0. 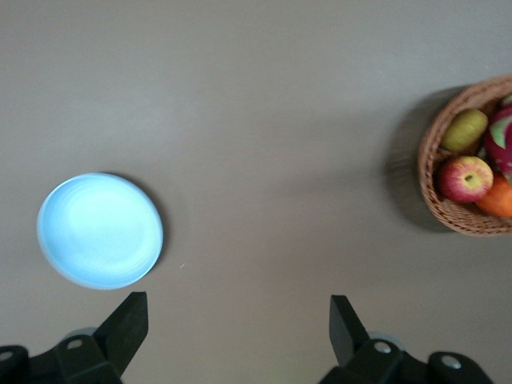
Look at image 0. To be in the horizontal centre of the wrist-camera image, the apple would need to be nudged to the left.
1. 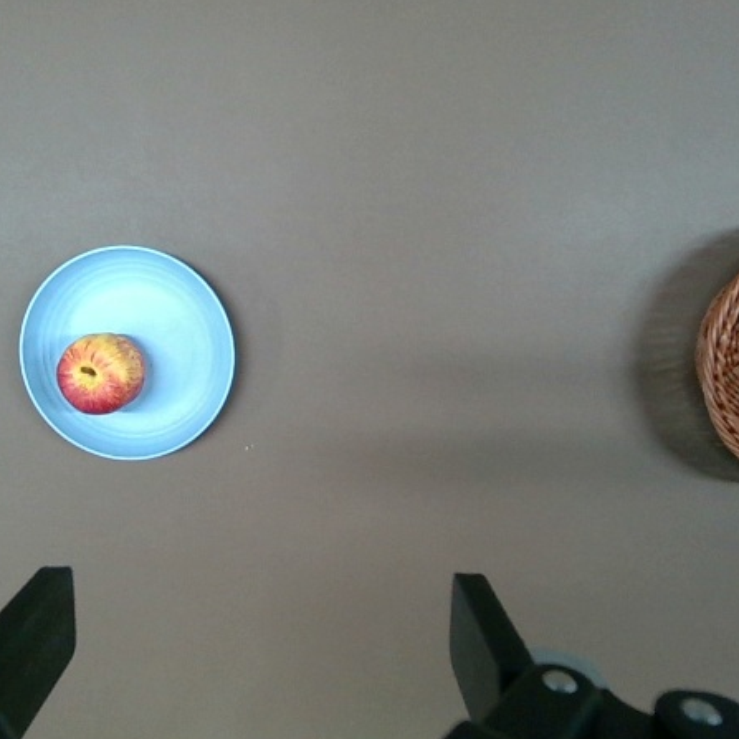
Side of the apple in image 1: left.
